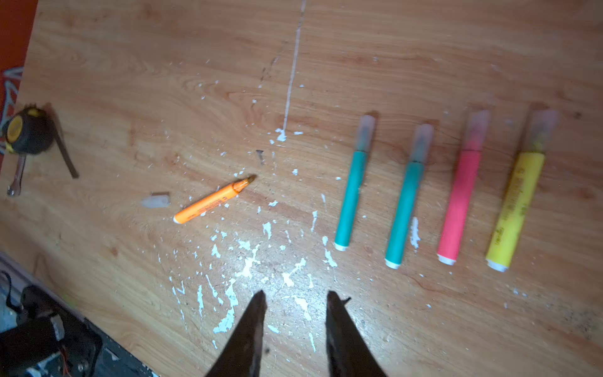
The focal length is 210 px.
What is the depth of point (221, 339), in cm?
26.9
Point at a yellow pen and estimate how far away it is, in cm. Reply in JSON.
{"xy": [530, 159], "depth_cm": 17.9}
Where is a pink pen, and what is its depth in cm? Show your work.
Pixel: (478, 122)
Endpoints: (444, 263), (481, 110)
Apparent size = √((481 − 444)² + (263 − 110)²) = 157 px
Physical size ≈ 13.6 cm
Depth = focal length × physical size / apparent size = 210 × 13.6 / 157 = 18.2 cm
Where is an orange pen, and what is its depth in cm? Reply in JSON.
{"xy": [195, 210], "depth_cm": 27.2}
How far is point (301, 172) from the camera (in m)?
0.248
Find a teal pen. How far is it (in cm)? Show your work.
Pixel: (424, 134)
Endpoints: (390, 267), (426, 124)
Apparent size = √((426 − 390)² + (267 − 124)²) = 147 px
Physical size ≈ 13.4 cm
Depth = focal length × physical size / apparent size = 210 × 13.4 / 147 = 19.1 cm
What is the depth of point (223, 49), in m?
0.284
